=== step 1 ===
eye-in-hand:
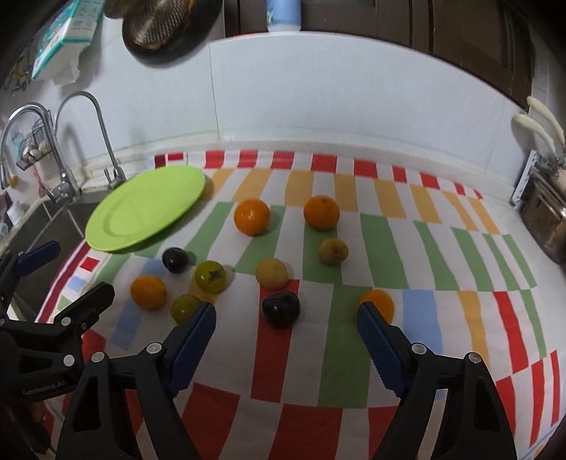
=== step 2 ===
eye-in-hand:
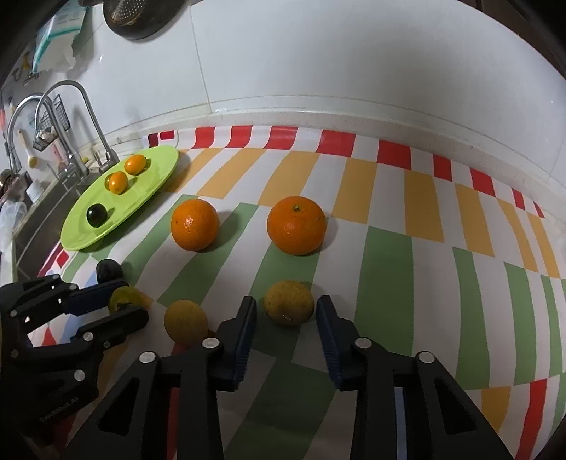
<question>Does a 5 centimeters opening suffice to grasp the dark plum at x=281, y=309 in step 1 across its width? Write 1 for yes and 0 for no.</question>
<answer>1</answer>
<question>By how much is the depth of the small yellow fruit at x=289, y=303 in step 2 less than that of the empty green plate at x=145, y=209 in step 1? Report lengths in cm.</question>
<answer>17.6 centimeters</answer>
